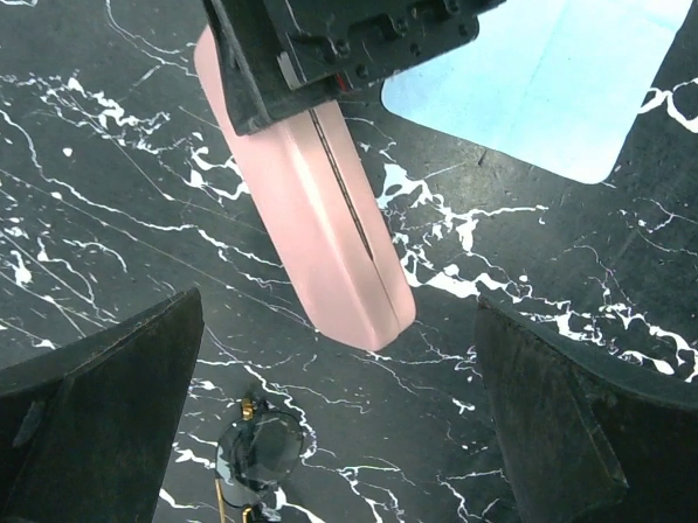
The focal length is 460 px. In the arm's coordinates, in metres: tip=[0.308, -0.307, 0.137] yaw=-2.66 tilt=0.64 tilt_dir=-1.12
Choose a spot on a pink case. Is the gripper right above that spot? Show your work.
Pink case: at (354, 295)
Spot straight below the gripper: (331, 265)
Gap right in the image ≈ 0.010 m
Gap up in the image ≈ -0.015 m
Image right, in the arm's axes = (cos(yaw), sin(yaw)) = (cos(-2.66), sin(-2.66)) = (-0.886, -0.463)
Image up, in the arm's axes = (-sin(yaw), cos(yaw)) = (0.463, -0.886)
Move = gap right × image right + gap up × image up = 0.010 × (-0.886, -0.463) + (-0.015) × (0.463, -0.886) = (-0.016, 0.009) m
Target = tip + move = (0.308, -0.307) + (-0.016, 0.009) = (0.292, -0.298) m
Length of the move = √((-0.016)² + 0.009²) = 0.018 m
Lined up (within 0.02 m)? 0.018 < 0.02, so yes
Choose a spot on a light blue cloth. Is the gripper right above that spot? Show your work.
Light blue cloth: at (552, 82)
Spot straight below the gripper: (331, 265)
Gap right in the image ≈ 0.118 m
Gap up in the image ≈ 0.082 m
Image right, in the arm's axes = (cos(yaw), sin(yaw)) = (cos(-2.66), sin(-2.66)) = (-0.886, -0.463)
Image up, in the arm's axes = (-sin(yaw), cos(yaw)) = (0.463, -0.886)
Move = gap right × image right + gap up × image up = 0.118 × (-0.886, -0.463) + 0.082 × (0.463, -0.886) = (-0.067, -0.127) m
Target = tip + move = (0.308, -0.307) + (-0.067, -0.127) = (0.241, -0.434) m
Length of the move = √((-0.067)² + (-0.127)²) = 0.144 m
Lined up (within 0.02 m)? 0.144 ≥ 0.02, so no
